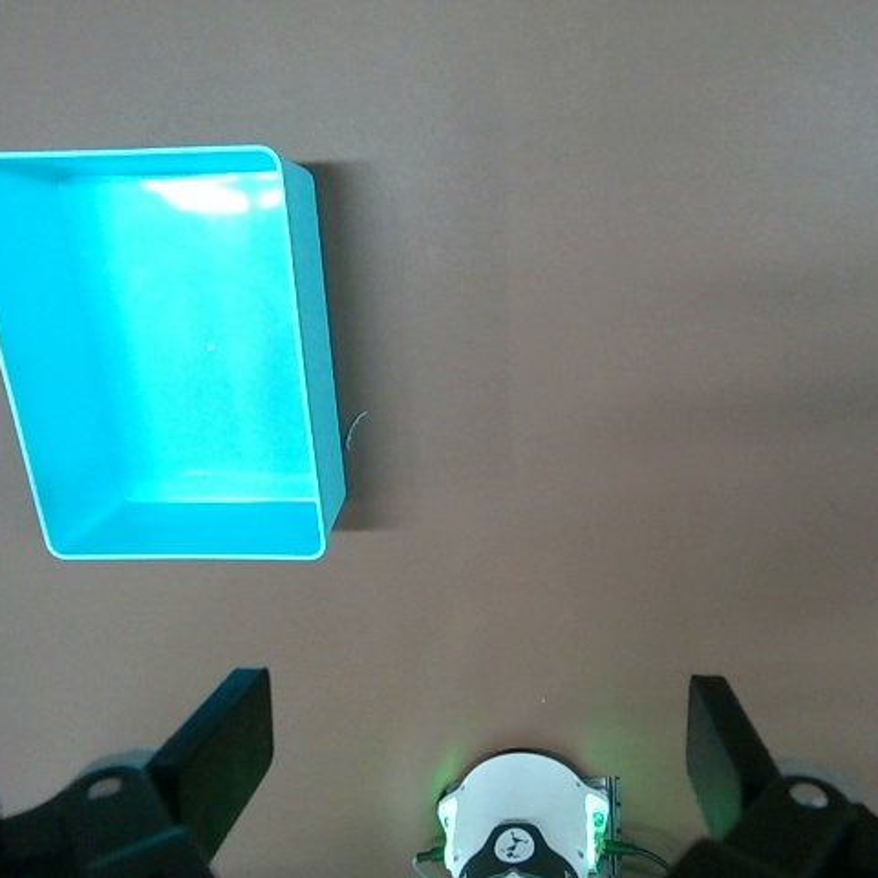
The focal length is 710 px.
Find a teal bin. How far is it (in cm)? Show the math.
Pixel: (150, 278)
Endpoints: (2, 370), (328, 337)
Span in pixels = sqrt((328 - 2)^2 + (370 - 337)^2) = 328 px
Actual span: about 26.3 cm
Depth = focal length * actual span / span in pixels = 710 * 26.3 / 328 = 56.9 cm
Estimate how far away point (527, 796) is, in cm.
73.1
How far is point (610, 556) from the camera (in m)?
0.698
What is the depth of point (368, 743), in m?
0.780
